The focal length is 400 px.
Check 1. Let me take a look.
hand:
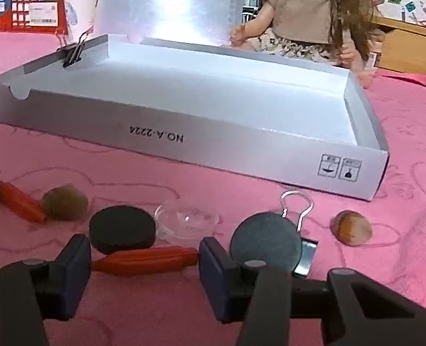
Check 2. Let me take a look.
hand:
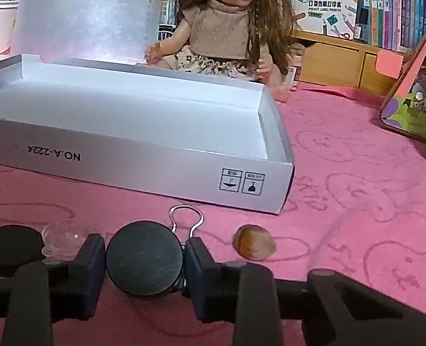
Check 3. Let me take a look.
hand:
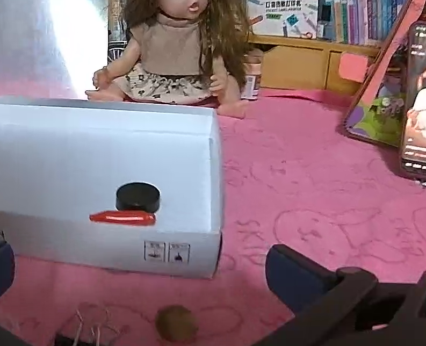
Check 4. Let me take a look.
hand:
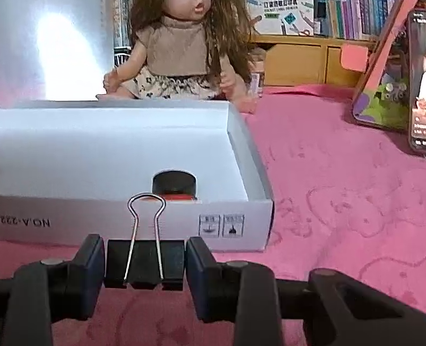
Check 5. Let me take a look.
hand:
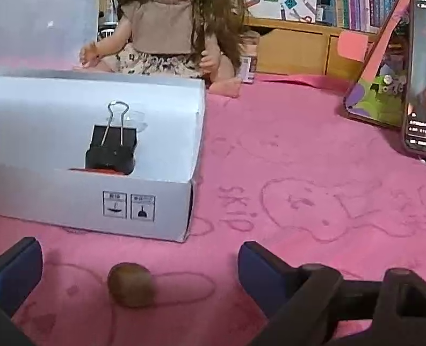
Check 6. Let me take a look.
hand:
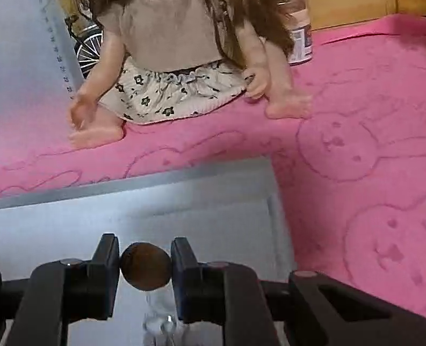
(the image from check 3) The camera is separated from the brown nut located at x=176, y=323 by 195mm.
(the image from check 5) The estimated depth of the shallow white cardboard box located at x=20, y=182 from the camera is 194mm.
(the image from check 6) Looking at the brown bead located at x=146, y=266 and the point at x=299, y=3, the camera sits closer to the brown bead located at x=146, y=266.
